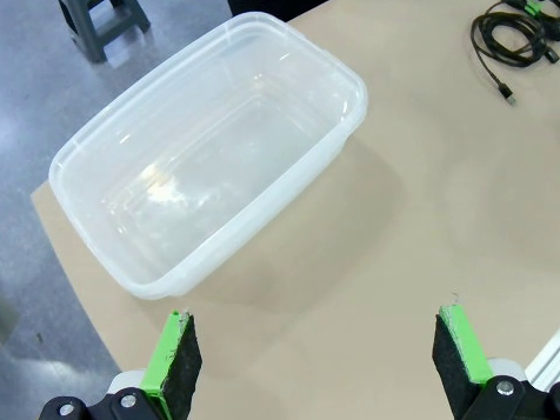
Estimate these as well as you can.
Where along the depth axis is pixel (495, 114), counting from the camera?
56.3 centimeters from the camera.

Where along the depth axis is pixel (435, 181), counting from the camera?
52.7 centimeters from the camera.

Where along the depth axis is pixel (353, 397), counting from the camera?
43.5 centimeters from the camera.

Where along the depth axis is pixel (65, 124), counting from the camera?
170.7 centimeters from the camera.

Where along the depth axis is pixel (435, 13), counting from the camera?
64.6 centimeters from the camera.

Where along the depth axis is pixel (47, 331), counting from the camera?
135.7 centimeters from the camera.

